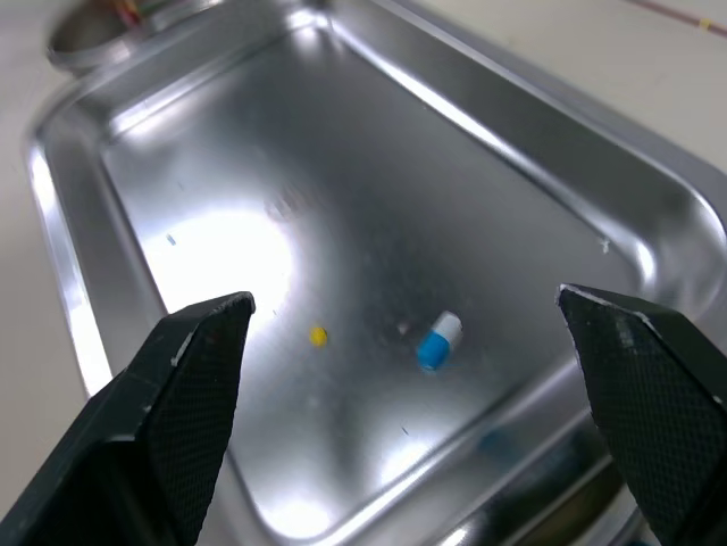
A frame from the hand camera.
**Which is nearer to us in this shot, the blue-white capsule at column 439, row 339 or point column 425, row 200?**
blue-white capsule at column 439, row 339

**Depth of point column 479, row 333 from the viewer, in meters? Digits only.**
0.148

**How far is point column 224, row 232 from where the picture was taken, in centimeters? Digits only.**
19.5

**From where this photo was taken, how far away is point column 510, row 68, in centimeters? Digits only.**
18.1

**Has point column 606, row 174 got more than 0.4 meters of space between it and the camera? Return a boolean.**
false

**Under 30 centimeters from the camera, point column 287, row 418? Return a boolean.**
true

